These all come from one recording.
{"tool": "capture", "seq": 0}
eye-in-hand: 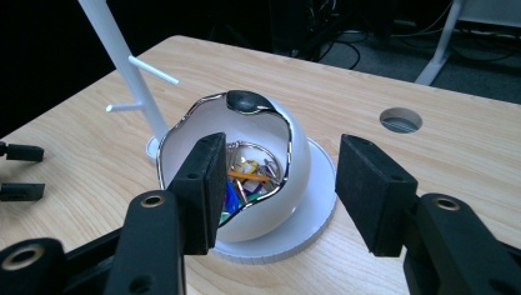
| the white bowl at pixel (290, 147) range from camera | 7.8 inches |
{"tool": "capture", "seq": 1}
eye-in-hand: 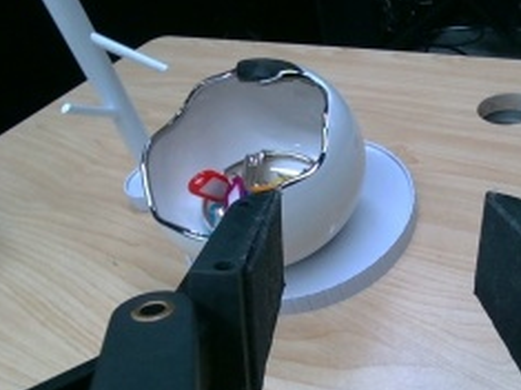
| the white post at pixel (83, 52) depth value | 14.1 inches |
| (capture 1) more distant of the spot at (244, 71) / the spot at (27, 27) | the spot at (27, 27) |
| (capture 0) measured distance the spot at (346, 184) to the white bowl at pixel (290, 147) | 4.1 inches |
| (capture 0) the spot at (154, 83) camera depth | 19.9 inches |
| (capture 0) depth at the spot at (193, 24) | 52.9 inches |
